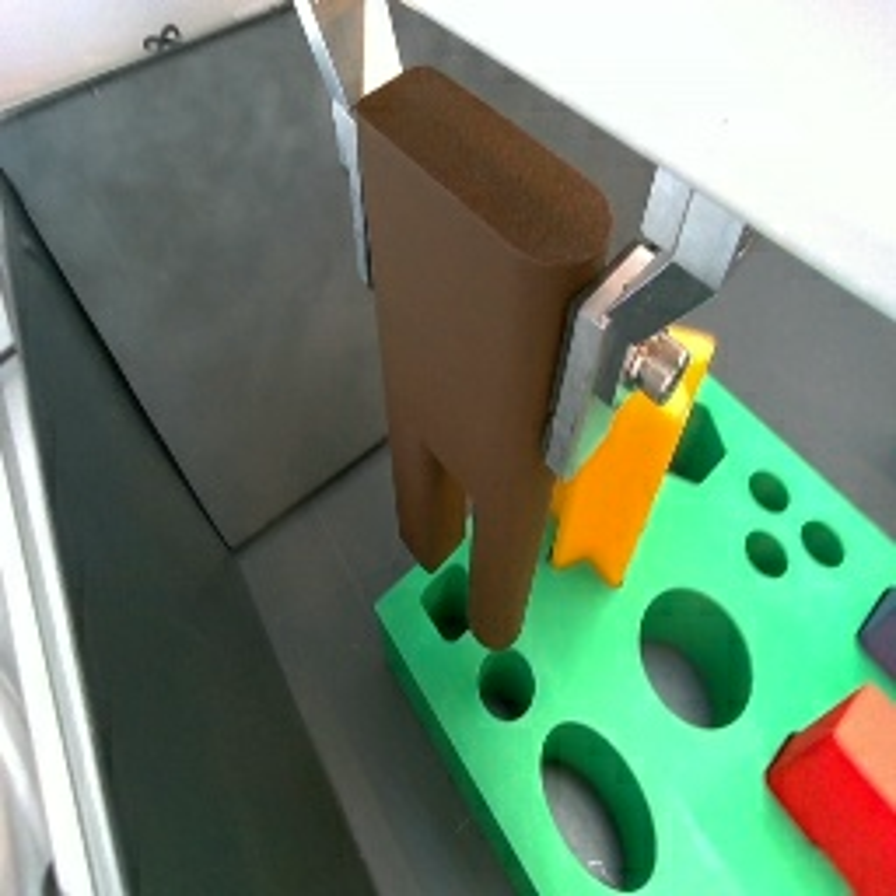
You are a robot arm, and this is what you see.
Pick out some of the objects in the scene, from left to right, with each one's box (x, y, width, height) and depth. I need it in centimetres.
1. green board with holes: [378, 382, 518, 514], 24.3 cm
2. yellow block: [553, 326, 161, 262], 25.7 cm
3. red block: [766, 686, 130, 210], 20.0 cm
4. dark blue block: [858, 588, 38, 91], 25.2 cm

